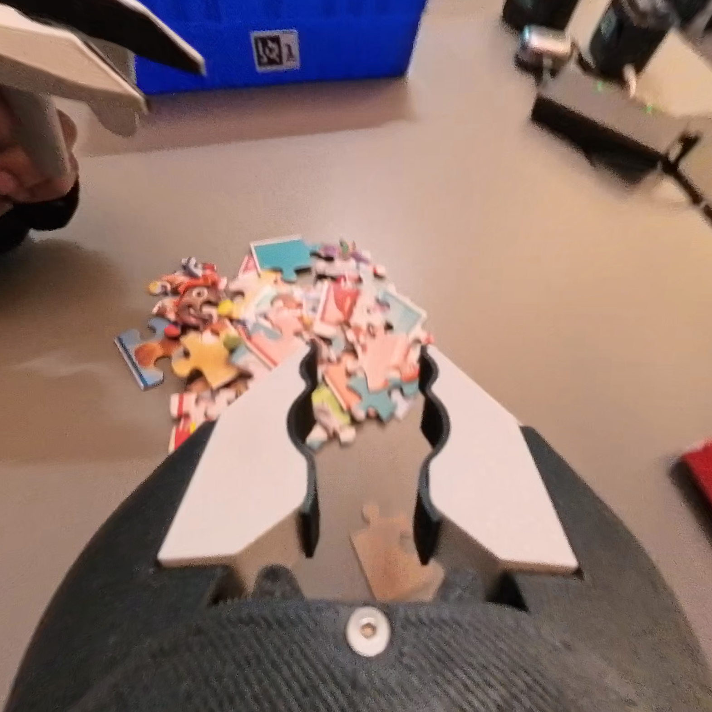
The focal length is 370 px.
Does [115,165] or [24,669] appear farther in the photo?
[115,165]

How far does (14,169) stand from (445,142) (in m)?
0.32

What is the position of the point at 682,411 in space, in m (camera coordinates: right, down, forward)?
(0.224, 0.039, 0.238)

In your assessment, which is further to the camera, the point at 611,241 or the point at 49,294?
the point at 611,241

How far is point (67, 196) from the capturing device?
0.23 metres

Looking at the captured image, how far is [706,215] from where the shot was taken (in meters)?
0.33

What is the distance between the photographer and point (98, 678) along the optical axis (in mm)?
47

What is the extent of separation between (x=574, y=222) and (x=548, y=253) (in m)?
0.05

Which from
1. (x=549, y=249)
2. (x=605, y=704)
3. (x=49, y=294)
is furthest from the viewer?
(x=549, y=249)

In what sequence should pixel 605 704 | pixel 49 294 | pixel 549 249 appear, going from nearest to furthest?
pixel 605 704, pixel 49 294, pixel 549 249

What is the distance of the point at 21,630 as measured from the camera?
0.560ft

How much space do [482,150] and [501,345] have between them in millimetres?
206

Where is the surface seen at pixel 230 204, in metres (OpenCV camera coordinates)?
(-0.096, -0.118, 0.300)

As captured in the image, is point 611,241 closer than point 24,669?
No

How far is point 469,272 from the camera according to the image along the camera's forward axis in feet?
0.93

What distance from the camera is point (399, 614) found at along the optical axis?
49 mm

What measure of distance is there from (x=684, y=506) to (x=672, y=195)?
0.29m

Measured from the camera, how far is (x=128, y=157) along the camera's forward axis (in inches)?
12.43

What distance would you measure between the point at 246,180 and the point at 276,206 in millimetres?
38

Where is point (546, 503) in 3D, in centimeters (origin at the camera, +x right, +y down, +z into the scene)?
(3.8, 2.9, 6.9)

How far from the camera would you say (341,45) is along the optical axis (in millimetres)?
354

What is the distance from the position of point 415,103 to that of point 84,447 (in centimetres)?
40.3

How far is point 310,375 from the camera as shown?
122 millimetres
